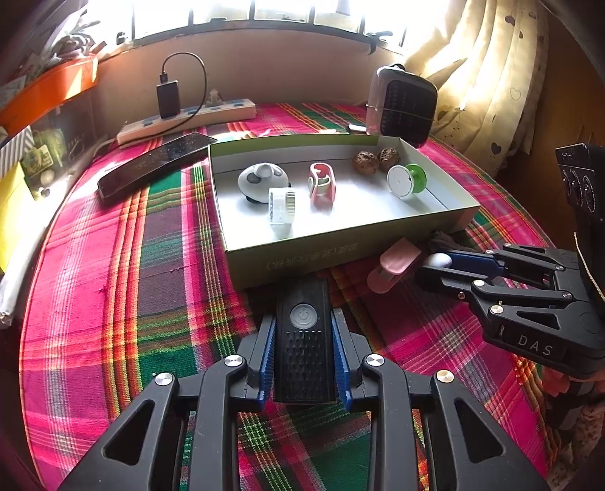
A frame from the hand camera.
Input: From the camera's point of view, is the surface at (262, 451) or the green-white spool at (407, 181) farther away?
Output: the green-white spool at (407, 181)
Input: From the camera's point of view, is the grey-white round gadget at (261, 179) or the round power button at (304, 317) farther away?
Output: the grey-white round gadget
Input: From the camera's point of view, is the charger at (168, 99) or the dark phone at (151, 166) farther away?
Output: the charger
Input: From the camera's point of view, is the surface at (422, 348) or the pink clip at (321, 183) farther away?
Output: the pink clip at (321, 183)
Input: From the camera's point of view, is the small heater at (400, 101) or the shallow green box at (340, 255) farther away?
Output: the small heater
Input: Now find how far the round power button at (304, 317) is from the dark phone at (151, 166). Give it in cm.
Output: approx. 24.2 centimetres
